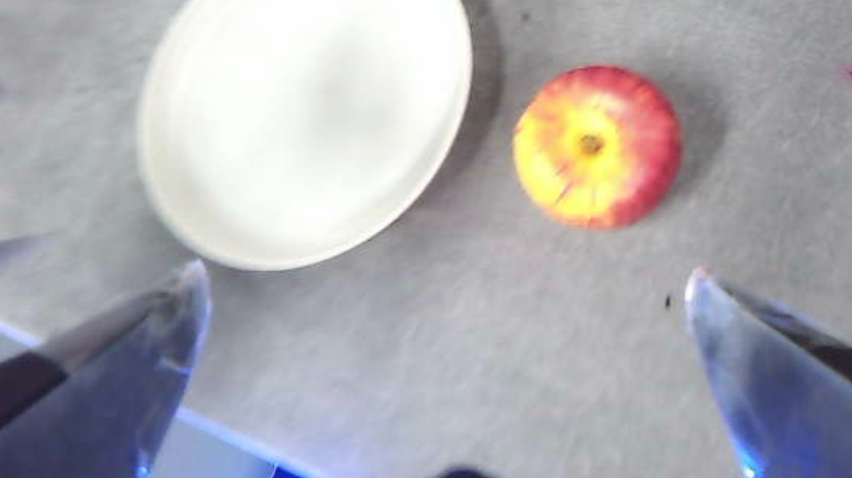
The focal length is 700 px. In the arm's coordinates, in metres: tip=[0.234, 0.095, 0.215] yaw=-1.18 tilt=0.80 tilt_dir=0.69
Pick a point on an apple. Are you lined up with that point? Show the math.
Apple: pixel (597, 144)
Spot straight below the gripper: (579, 376)
Gap right in the image ≈ 0.020 m
Gap up in the image ≈ 0.086 m
Image right, in the arm's axes = (cos(yaw), sin(yaw)) = (cos(-1.18), sin(-1.18)) = (0.381, -0.925)
Image up, in the arm's axes = (-sin(yaw), cos(yaw)) = (0.925, 0.381)
Move = gap right × image right + gap up × image up = 0.020 × (0.381, -0.925) + 0.086 × (0.925, 0.381) = (0.087, 0.014) m
Target = tip + move = (0.234, 0.095) + (0.087, 0.014) = (0.321, 0.109) m
Distance to move = √(0.087² + 0.014²) = 0.088 m
Lined up (within 0.02 m)? 0.088 ≥ 0.02, so no
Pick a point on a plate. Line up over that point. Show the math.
Plate: pixel (309, 92)
Spot straight below the gripper: (579, 376)
Gap right in the image ≈ -0.146 m
Gap up in the image ≈ 0.160 m
Image right, in the arm's axes = (cos(yaw), sin(yaw)) = (cos(-1.18), sin(-1.18)) = (0.381, -0.925)
Image up, in the arm's axes = (-sin(yaw), cos(yaw)) = (0.925, 0.381)
Move = gap right × image right + gap up × image up = -0.146 × (0.381, -0.925) + 0.160 × (0.925, 0.381) = (0.092, 0.196) m
Target = tip + move = (0.234, 0.095) + (0.092, 0.196) = (0.326, 0.291) m
Distance to move = √(0.092² + 0.196²) = 0.217 m
Lined up before the move (within 0.02 m)? 0.217 ≥ 0.02, so no
